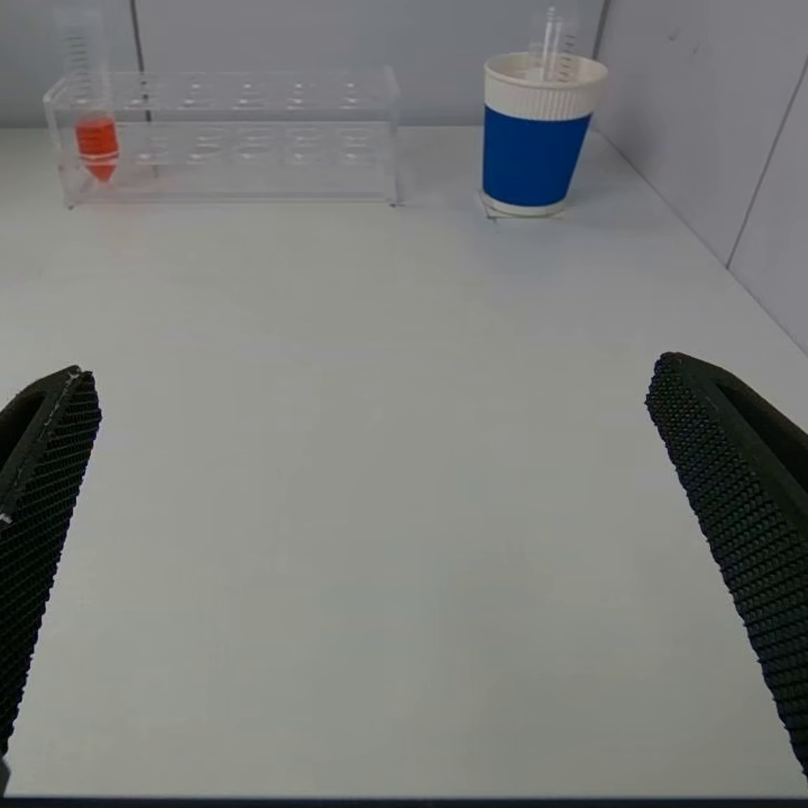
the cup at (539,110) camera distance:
18 in
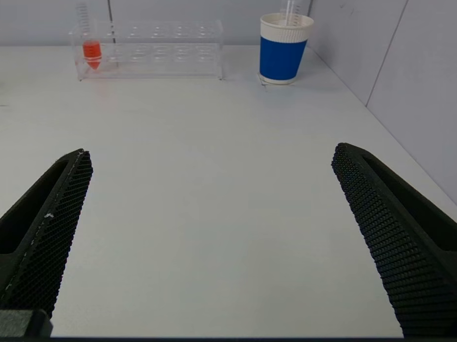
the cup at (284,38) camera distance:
18 in
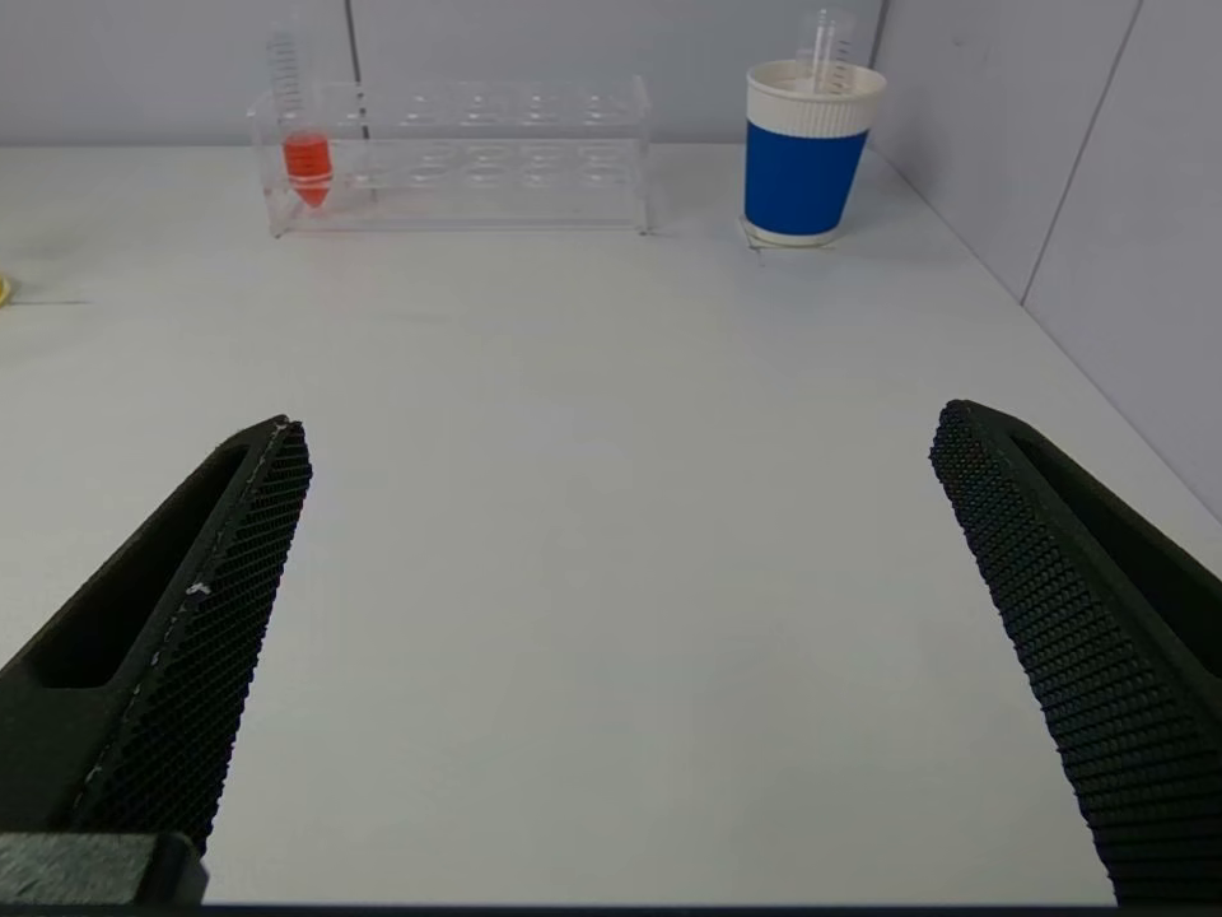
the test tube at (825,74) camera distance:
19 in
